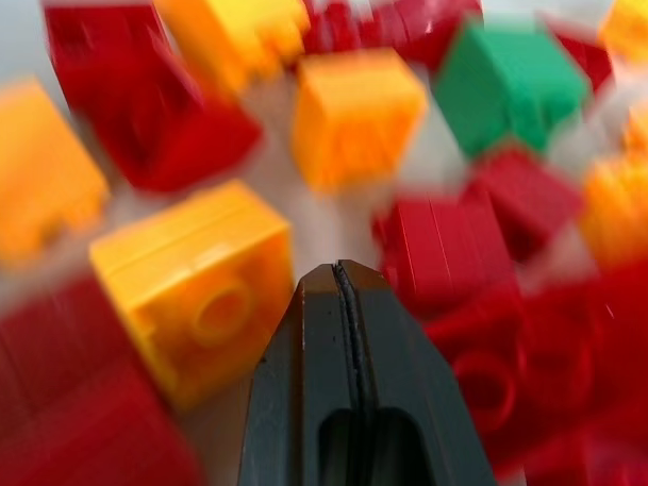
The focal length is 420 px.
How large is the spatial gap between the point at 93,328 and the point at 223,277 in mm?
31

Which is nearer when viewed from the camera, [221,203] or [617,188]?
[221,203]

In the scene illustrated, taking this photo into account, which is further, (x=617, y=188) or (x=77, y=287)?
(x=617, y=188)

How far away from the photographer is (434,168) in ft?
0.502

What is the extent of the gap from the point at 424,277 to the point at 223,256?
4.9 cm

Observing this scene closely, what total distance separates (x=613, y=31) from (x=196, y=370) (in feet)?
0.789

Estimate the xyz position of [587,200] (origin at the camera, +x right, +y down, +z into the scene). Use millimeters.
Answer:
(84, -14, 135)

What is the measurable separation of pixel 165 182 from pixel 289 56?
64 millimetres

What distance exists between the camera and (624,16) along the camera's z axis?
201 millimetres

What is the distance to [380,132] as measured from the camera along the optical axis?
12.7cm

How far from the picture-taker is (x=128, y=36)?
0.124 m

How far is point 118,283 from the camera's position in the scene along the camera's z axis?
8.0 cm

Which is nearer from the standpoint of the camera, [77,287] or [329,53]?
[77,287]

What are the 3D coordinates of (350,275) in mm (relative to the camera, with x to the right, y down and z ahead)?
(5, 7, 85)

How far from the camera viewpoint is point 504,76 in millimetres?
136

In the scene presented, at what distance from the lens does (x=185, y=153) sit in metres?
0.115

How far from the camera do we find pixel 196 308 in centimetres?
8.7

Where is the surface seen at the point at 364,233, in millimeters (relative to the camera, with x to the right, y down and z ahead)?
(13, -3, 132)

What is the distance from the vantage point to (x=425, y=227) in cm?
11.4

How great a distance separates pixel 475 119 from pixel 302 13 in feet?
0.231

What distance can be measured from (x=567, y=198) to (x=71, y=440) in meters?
0.139
